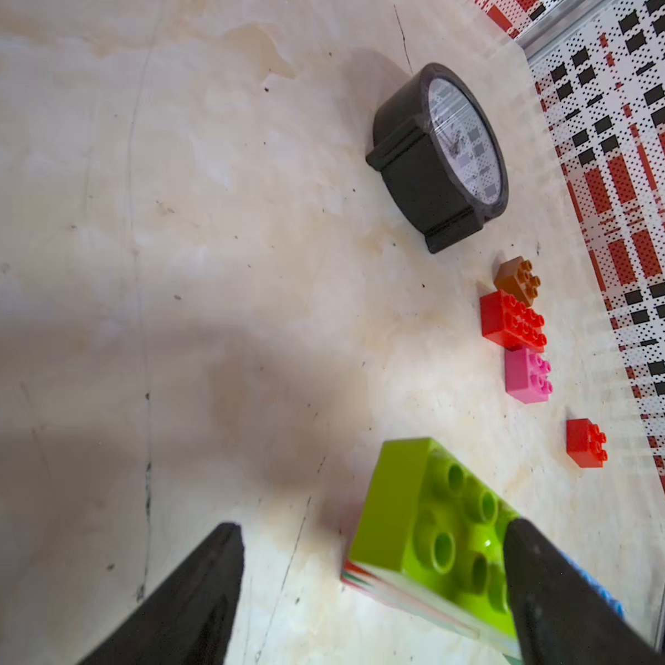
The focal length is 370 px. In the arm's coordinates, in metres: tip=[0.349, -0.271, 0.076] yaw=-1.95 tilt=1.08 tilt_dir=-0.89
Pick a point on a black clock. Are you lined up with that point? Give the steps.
Black clock: pixel (434, 155)
Spot straight below the gripper: (371, 540)
Offset right in the picture ≈ 0.066 m
Offset up in the picture ≈ 0.185 m
Picture right, in the arm's axes = (cos(yaw), sin(yaw)) = (cos(-1.95), sin(-1.95)) = (-0.370, -0.929)
Picture up, in the arm's axes = (-sin(yaw), cos(yaw)) = (0.929, -0.370)
Move = offset right × picture right + offset up × picture up = 0.066 × (-0.370, -0.929) + 0.185 × (0.929, -0.370) = (0.147, -0.130) m
Target = tip + move = (0.349, -0.271) + (0.147, -0.130) = (0.496, -0.401) m
Distance to move = √(0.147² + (-0.130)²) = 0.196 m
Lined up (within 0.02 m)? 0.196 ≥ 0.02, so no
